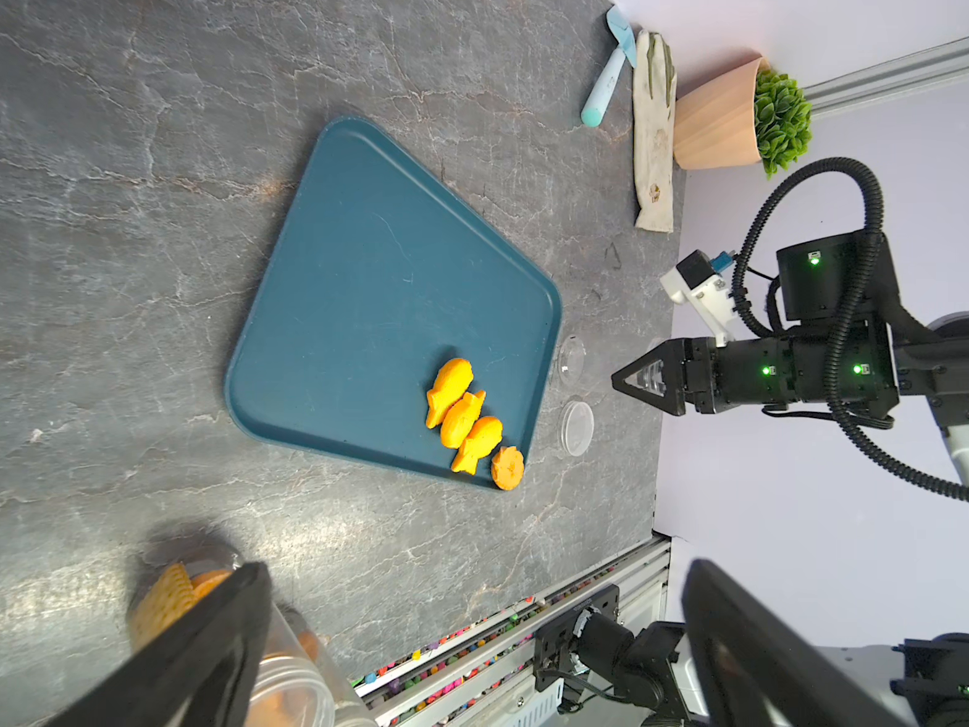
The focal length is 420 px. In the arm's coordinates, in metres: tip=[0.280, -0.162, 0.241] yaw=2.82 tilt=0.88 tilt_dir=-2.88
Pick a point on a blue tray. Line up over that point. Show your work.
Blue tray: pixel (398, 288)
Spot straight below the gripper: (209, 433)
Gap right in the image ≈ 0.131 m
Gap up in the image ≈ 0.090 m
Image right, in the arm's axes = (cos(yaw), sin(yaw)) = (cos(2.82), sin(2.82)) = (-0.949, 0.316)
Image up, in the arm's axes = (-sin(yaw), cos(yaw)) = (-0.316, -0.949)
Move = gap right × image right + gap up × image up = 0.131 × (-0.949, 0.316) + 0.090 × (-0.316, -0.949) = (-0.153, -0.044) m
Goal = tip + move = (0.280, -0.162) + (-0.153, -0.044) = (0.127, -0.206) m
Length of the move = √((-0.153)² + (-0.044)²) = 0.159 m
Lined up before moving (within 0.02 m)? 0.159 ≥ 0.02, so no
